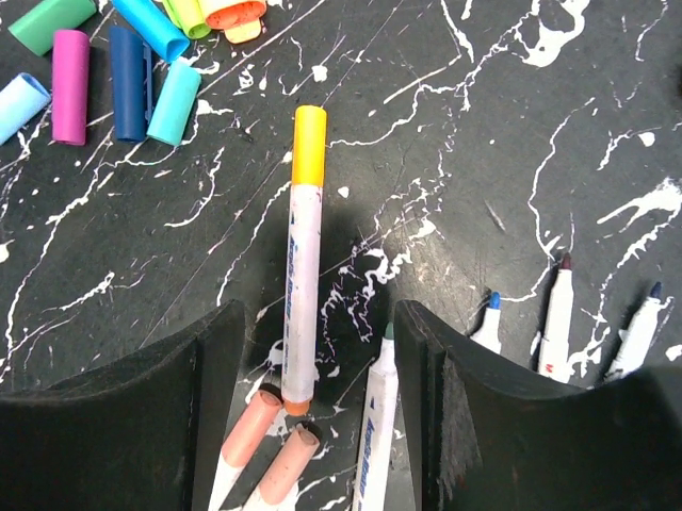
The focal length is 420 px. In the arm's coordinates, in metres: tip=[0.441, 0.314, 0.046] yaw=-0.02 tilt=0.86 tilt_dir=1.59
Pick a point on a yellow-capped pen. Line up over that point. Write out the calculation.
Yellow-capped pen: pixel (304, 267)
Where the gripper would land: (322, 299)
Gap right in the picture ≈ -0.006 m
Gap up in the picture ≈ 0.013 m
Picture right, in the arm's axes = (cos(yaw), sin(yaw)) = (cos(-0.02), sin(-0.02)) = (1.000, -0.020)
Picture up, in the arm's axes = (-sin(yaw), cos(yaw)) = (0.020, 1.000)
Move = gap right * picture right + gap up * picture up = -0.006 * (1.000, -0.020) + 0.013 * (0.020, 1.000) = (-0.006, 0.013) m
Target = tip + move = (0.441, 0.314) + (-0.006, 0.013) = (0.435, 0.327) m
Length of the move = sqrt((-0.006)^2 + 0.013^2) = 0.014 m
Lined up before the move (within 0.02 m)? 0.014 < 0.02, so yes
